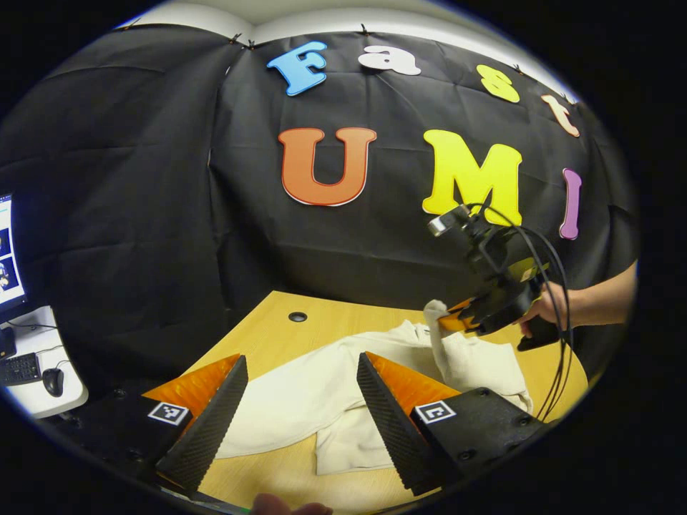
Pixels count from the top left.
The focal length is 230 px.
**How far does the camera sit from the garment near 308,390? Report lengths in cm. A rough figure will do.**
32

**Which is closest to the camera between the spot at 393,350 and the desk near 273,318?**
spot at 393,350

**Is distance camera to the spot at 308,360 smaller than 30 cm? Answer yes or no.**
No.

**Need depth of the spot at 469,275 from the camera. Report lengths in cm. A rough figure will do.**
63

